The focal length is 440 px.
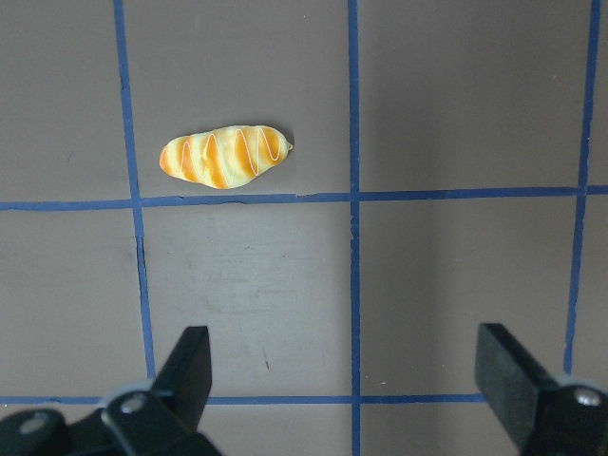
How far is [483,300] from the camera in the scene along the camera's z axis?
498mm

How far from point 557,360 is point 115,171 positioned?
1.774ft

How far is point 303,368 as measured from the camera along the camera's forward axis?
52.1 cm

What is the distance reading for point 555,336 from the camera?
50.2cm

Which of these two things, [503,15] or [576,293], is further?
[576,293]

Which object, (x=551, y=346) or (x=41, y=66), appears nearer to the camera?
(x=41, y=66)

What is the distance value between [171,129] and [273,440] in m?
0.383

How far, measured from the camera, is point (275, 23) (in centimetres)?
45.4

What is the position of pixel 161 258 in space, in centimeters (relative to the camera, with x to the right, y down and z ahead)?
(-17.1, 3.7, 50.3)

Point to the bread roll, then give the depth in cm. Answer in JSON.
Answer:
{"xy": [224, 157], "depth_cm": 44.0}

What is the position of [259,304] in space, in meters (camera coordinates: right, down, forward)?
(-0.060, 0.089, 0.509)

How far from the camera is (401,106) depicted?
0.464 metres

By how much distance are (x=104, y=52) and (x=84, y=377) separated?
1.230ft

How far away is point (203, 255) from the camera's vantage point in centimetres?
50.1

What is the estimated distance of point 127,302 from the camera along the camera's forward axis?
1.688ft

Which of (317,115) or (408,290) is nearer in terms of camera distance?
(317,115)

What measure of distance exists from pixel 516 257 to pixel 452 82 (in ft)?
0.663

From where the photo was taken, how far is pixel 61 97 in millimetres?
475
